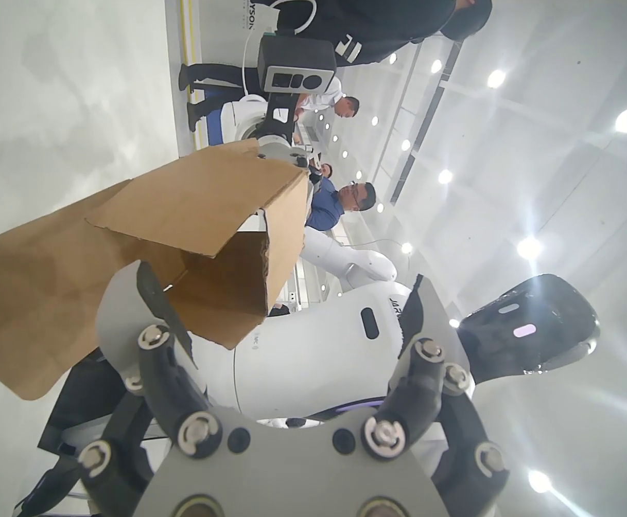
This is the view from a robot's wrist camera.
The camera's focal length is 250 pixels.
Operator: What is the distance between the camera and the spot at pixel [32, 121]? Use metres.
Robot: 0.194 metres.
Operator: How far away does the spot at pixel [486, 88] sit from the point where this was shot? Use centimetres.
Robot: 383.4 centimetres.
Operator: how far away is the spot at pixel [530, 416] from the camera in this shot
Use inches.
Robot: 120.5 inches.
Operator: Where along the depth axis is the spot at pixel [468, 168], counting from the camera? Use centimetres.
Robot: 420.1 centimetres.
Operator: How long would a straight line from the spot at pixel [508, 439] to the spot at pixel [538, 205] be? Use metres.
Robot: 3.211 metres.
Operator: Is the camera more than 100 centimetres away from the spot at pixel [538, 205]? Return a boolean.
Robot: True
